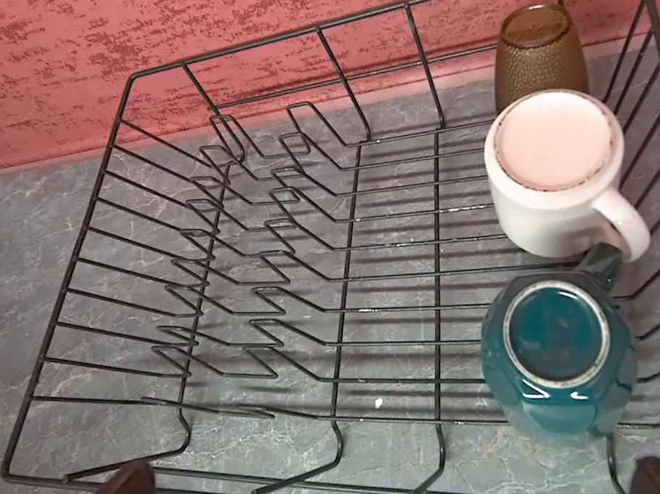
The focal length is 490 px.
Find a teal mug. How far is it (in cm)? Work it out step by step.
Position in the image: (556, 354)
Edges: (482, 356), (631, 336)
Size in pixels = sqrt((631 - 482)^2 + (356 - 336)^2) = 150 px
Physical size: about 6.7 cm
Depth = focal length * physical size / size in pixels = 490 * 6.7 / 150 = 21.9 cm
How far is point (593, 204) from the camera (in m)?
0.286
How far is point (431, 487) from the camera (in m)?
0.340
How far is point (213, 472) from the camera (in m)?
0.401
